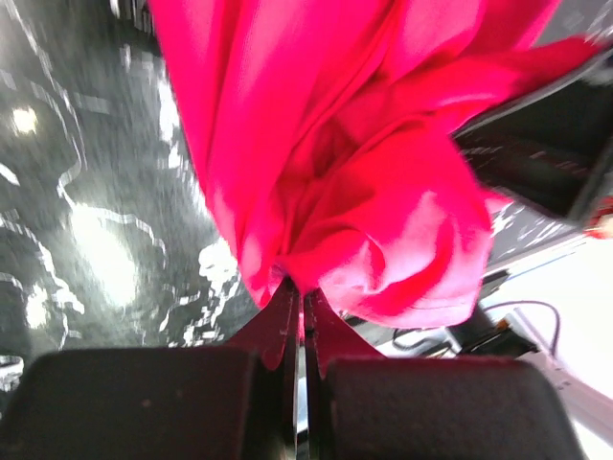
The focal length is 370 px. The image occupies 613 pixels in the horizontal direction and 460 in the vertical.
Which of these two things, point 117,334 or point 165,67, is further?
point 117,334

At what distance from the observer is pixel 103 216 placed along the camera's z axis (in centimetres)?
19.2

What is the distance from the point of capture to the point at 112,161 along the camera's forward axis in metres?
0.170

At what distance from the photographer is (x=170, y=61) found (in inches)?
5.53

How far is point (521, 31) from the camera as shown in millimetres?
187

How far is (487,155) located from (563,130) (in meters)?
0.033

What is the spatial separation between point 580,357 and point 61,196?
2.915 feet

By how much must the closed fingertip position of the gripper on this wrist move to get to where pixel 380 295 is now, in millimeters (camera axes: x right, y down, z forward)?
(32, 6, 6)

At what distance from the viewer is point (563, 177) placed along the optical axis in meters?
0.160

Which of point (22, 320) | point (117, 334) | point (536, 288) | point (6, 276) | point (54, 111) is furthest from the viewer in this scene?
point (536, 288)

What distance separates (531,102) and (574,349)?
2.535 feet

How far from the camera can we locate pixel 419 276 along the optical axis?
157mm

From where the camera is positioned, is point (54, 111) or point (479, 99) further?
point (479, 99)

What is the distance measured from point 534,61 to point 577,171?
0.174 feet

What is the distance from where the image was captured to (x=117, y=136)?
6.39 inches

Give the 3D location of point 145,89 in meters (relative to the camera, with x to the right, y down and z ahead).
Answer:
(-0.067, -0.059, 0.152)

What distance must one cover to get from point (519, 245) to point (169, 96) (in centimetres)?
52.3

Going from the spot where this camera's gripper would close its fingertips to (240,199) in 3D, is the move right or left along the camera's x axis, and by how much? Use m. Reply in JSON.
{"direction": "left", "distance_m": 0.031}

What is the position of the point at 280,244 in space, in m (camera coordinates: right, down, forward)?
(-0.014, 0.006, 0.190)

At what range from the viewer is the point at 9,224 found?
0.565 ft

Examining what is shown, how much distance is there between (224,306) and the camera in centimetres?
31.2

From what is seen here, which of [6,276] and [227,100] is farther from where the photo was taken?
[6,276]

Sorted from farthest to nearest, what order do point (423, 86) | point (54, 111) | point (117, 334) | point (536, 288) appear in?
point (536, 288) → point (117, 334) → point (423, 86) → point (54, 111)

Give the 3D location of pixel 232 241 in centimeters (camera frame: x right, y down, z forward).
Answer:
(-4.0, 0.4, 19.9)

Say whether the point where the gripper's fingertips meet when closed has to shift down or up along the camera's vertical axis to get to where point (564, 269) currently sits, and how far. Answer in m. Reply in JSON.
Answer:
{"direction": "down", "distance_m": 0.052}

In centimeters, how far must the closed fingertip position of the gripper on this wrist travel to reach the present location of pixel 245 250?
5.3

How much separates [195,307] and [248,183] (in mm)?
153
